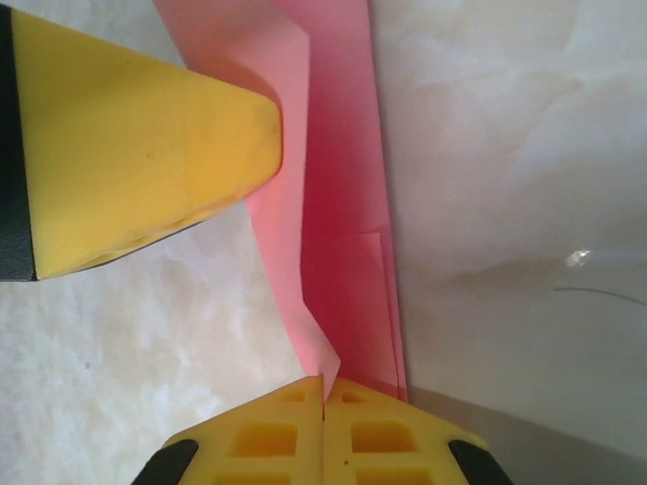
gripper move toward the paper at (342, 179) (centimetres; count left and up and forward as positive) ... -0.4, +4.6, +2.2
